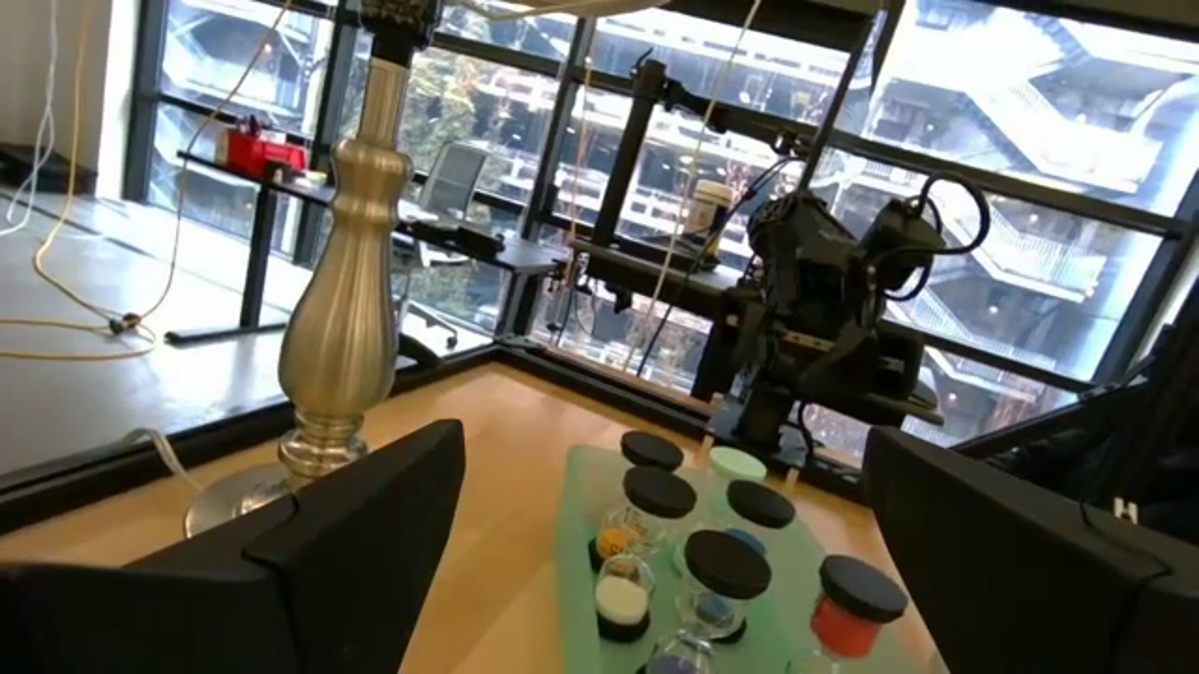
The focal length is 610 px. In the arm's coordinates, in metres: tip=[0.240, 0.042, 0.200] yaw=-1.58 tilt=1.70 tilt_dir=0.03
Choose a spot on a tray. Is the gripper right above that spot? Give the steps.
Tray: at (780, 637)
Going straight down, the gripper lands: below the image
Error right in the image ≈ 0.186 m
Error up in the image ≈ 0.271 m
Image right, in the arm's axes = (cos(yaw), sin(yaw)) = (cos(-1.58), sin(-1.58)) = (-0.009, -1.000)
Image up, in the arm's axes = (-sin(yaw), cos(yaw)) = (1.000, -0.009)
Move = error right × image right + error up × image up = 0.186 × (-0.009, -1.000) + 0.271 × (1.000, -0.009) = (0.269, -0.188) m
New position = tip + move = (0.240, 0.042) + (0.269, -0.188) = (0.509, -0.146) m
Length of the move = √(0.269² + (-0.188)²) = 0.328 m
Lined up (within 0.02 m)? 0.328 ≥ 0.02, so no
